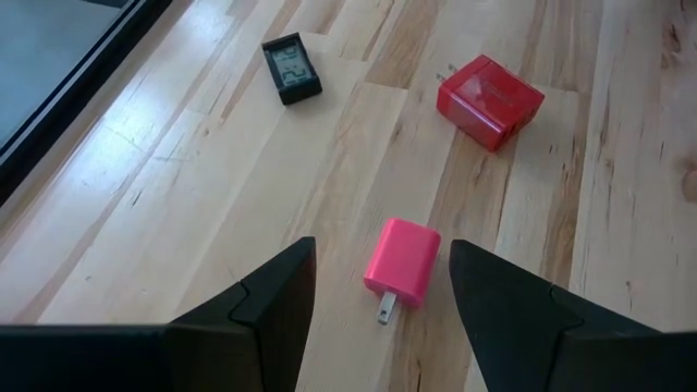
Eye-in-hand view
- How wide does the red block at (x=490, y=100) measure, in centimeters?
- about 6.0 centimeters
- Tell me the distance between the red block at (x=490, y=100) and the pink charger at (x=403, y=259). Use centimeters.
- about 13.0 centimeters
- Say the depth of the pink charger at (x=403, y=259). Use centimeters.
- about 18.9 centimeters
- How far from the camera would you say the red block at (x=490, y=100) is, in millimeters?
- about 239 millimeters
